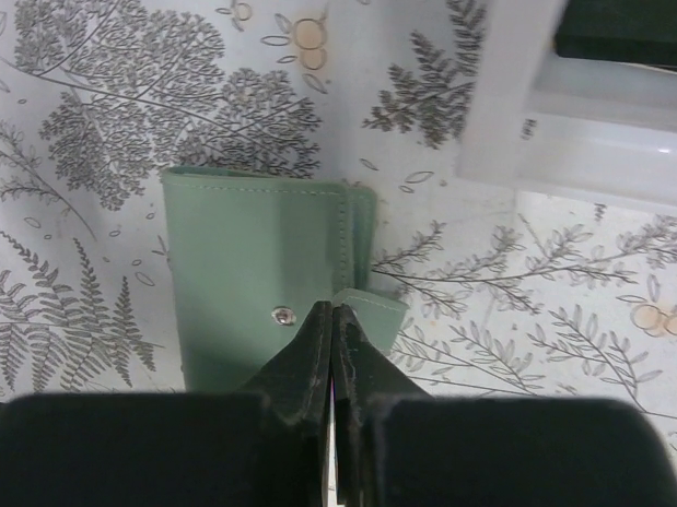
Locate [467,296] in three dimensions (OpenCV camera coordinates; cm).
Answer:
(4.8, 1.6, 17.5)

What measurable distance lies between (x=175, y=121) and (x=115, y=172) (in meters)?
0.037

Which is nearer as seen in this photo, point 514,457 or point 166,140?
point 514,457

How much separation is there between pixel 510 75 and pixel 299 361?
0.069 metres

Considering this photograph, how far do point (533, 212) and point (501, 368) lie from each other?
0.062 metres

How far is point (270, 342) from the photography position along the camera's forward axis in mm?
179

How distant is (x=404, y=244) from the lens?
174mm

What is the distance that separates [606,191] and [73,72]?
190 mm

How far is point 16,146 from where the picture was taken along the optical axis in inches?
7.92

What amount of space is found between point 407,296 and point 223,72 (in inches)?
4.17

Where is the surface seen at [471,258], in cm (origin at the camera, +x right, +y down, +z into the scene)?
(4.8, 0.2, 17.0)

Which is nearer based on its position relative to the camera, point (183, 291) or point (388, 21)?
point (388, 21)

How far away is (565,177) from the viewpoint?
11.9 cm

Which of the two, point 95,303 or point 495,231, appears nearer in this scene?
point 495,231

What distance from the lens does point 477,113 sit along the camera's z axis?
10.4cm

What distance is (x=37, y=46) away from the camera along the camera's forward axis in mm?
183

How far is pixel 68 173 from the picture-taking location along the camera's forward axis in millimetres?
199

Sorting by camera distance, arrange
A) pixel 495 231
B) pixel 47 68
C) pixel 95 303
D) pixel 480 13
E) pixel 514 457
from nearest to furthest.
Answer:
pixel 514 457 < pixel 480 13 < pixel 495 231 < pixel 47 68 < pixel 95 303

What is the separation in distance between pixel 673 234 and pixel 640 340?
0.129ft

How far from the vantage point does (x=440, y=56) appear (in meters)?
0.150

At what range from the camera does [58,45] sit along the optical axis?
7.10 inches

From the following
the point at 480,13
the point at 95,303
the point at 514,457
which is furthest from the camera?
the point at 95,303

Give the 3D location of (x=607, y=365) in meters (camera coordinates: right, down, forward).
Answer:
(0.098, 0.041, 0.171)
